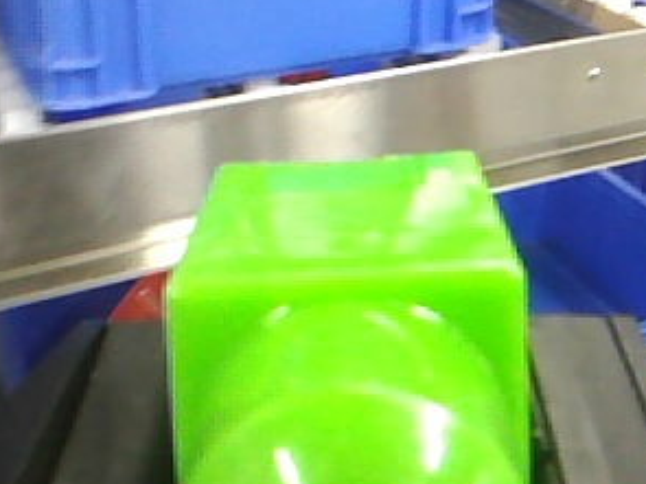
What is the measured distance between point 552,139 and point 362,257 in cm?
70.1

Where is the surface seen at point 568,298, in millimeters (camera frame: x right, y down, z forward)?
(320, 73, 1429)

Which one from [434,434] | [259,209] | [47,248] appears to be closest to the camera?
[434,434]

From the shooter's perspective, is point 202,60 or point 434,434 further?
point 202,60

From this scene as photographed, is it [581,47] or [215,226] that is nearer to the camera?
[215,226]

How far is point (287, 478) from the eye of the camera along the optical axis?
0.276 feet

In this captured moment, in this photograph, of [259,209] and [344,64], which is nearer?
[259,209]

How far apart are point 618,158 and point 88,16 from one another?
402 millimetres

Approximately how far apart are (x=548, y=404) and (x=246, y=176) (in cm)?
3.7

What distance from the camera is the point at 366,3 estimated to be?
722 mm

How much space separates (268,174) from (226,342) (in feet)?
0.081

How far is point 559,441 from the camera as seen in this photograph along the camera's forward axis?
0.094 meters

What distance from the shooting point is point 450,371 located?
90 mm

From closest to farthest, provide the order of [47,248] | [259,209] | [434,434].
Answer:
[434,434], [259,209], [47,248]

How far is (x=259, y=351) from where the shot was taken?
92 mm

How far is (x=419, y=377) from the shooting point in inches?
3.48

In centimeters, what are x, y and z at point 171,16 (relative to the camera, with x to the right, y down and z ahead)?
(-9.7, -14.3, 67.6)

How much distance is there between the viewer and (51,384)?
103 millimetres

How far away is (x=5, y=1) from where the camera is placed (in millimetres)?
721

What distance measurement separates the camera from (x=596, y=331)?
0.110 meters

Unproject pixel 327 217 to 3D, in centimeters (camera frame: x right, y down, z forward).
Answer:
(0.0, -0.2, 10.3)
